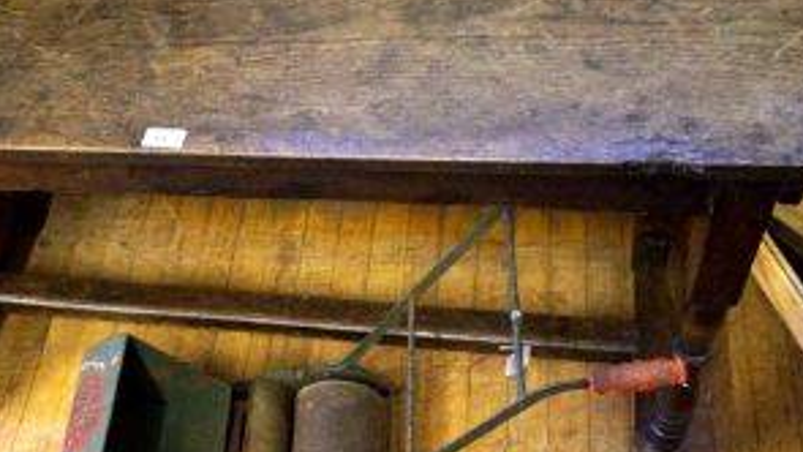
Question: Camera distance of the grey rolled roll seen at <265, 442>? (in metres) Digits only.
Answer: 2.41

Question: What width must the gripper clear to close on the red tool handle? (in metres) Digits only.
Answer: 0.04

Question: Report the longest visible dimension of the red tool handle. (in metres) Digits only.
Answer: 0.12

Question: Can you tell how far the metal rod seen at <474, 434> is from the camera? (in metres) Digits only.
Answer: 2.04

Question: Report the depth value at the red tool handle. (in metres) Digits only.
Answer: 1.92

